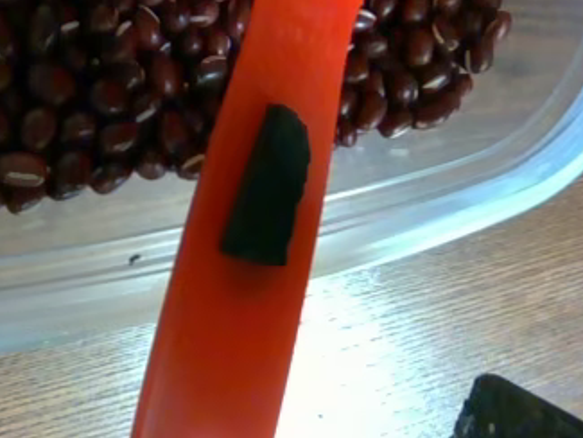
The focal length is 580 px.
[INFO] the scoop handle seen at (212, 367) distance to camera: 7.1 cm
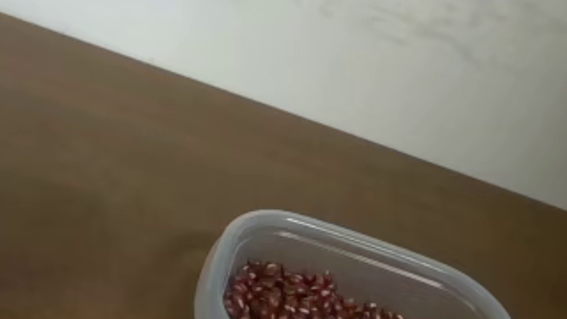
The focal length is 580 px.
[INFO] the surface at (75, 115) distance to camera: 47.8 cm
